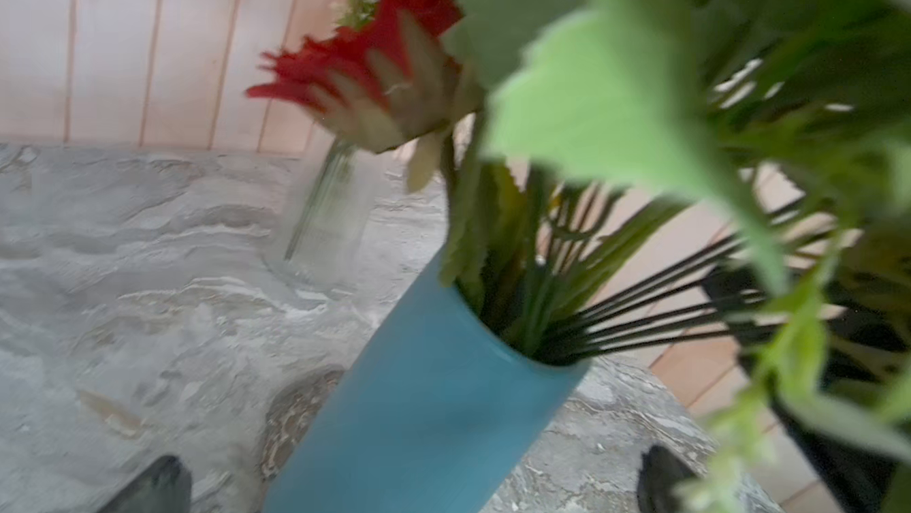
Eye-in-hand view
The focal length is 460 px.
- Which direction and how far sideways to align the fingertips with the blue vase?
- right by 13 millimeters
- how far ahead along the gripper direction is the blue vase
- 66 millimeters
